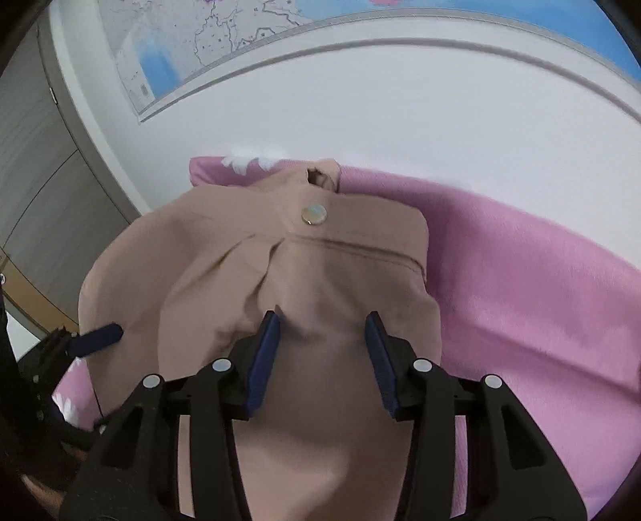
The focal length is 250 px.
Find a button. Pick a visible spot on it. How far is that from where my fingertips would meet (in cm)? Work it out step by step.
Where the fingertips would meet: at (322, 327), depth: about 12.9 cm
Button: at (313, 213), depth: about 12.9 cm
Forward = object depth - fingertip depth = 12.9 - 12.9 = 0.0 cm
Right of the fingertips: about -0.5 cm
Down from the fingertips: about -6.1 cm
Distance = sqrt(forward^2 + right^2 + down^2) = sqrt(0.0^2 + (-0.5)^2 + (-6.1)^2) = 6.1 cm
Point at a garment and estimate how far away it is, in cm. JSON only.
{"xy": [320, 400], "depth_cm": 9.3}
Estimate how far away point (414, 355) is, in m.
0.083
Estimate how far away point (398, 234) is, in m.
0.123
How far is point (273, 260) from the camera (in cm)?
12.9
